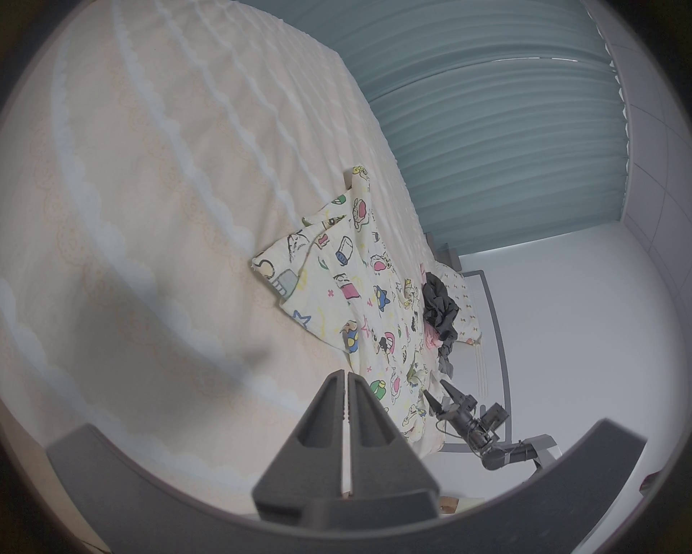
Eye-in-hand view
(1) Estimate how far from the lens pixel (462, 302) is. (in millimeters)
Solution: 1371
(2) Find the depth of pixel (450, 196). (in millimeters)
Solution: 1416
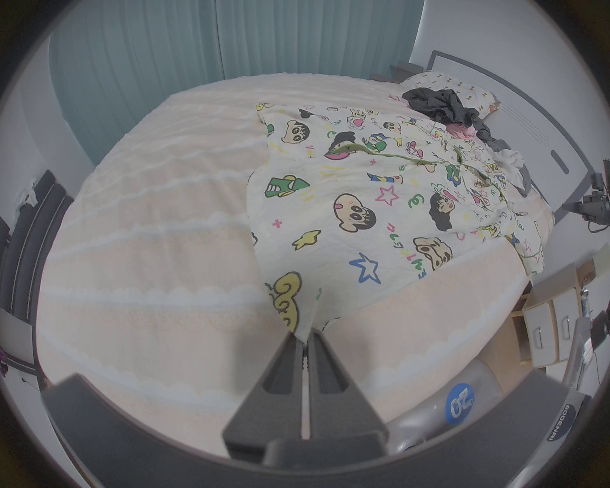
(3) Estimate how far from the lens pixel (188, 207) is. (in millimeters)
Solution: 162
(4) Find the depth of pixel (356, 179). (in millimeters)
Solution: 168
